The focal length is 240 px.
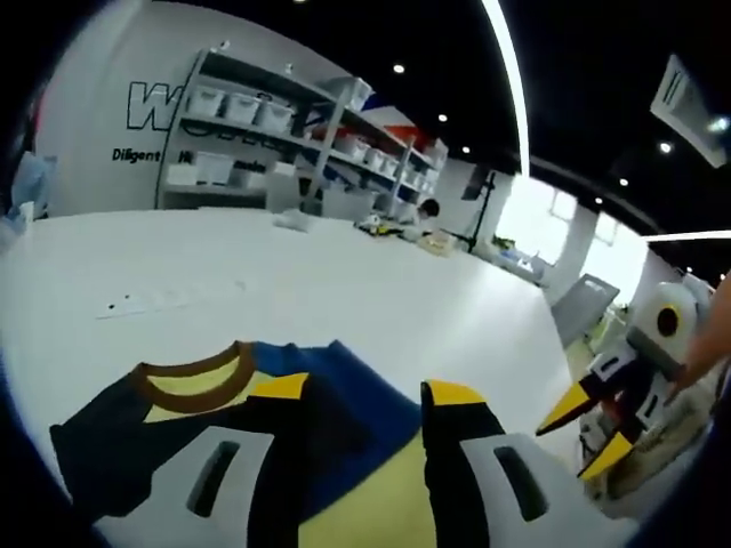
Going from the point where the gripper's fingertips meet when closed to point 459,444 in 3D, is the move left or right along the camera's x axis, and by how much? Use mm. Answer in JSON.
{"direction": "right", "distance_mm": 31}

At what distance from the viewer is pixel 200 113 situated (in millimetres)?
1171

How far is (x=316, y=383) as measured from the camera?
0.743 ft

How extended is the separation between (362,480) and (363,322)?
0.849 feet

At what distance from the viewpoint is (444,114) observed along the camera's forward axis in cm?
370.5

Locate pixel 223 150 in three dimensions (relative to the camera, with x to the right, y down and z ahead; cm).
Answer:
(-147.1, -122.9, 187.4)

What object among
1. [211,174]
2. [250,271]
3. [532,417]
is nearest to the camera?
[532,417]

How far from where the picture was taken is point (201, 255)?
0.406 metres

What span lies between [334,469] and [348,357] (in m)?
0.138

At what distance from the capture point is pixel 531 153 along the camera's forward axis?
12.154 ft

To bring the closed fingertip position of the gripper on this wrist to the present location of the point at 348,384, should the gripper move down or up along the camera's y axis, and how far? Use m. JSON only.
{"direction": "down", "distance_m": 0.068}

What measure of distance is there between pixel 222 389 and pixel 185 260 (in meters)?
0.314

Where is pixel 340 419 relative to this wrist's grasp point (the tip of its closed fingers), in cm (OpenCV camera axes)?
(-2.4, 8.5, 6.8)

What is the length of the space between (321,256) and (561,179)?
589.7 cm

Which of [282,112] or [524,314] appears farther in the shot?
[282,112]

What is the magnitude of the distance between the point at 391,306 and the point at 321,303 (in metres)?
0.141

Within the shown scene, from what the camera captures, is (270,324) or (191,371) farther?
(270,324)

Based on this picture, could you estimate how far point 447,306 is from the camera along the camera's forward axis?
21.99 inches

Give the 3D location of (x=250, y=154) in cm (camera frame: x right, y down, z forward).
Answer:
(-127.7, -126.3, 214.6)

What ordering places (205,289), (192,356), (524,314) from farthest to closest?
(524,314) → (205,289) → (192,356)

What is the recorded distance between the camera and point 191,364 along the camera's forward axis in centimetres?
18.3

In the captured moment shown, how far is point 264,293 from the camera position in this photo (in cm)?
36.5

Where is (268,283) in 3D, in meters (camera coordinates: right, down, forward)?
(-0.178, 0.019, 0.401)

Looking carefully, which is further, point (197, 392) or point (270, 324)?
point (270, 324)

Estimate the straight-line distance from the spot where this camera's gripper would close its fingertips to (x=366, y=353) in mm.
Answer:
194

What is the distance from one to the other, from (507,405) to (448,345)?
0.501 feet

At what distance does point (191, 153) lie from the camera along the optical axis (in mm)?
1619
